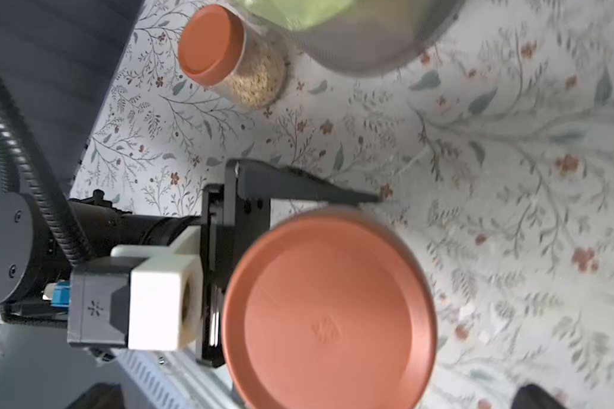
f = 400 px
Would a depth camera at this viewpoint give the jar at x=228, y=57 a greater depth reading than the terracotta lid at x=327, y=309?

yes

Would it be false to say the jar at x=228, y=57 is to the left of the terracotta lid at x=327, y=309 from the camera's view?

no

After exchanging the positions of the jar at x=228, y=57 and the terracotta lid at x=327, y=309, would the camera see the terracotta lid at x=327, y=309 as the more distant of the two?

yes

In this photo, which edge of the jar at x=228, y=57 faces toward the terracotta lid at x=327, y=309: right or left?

right

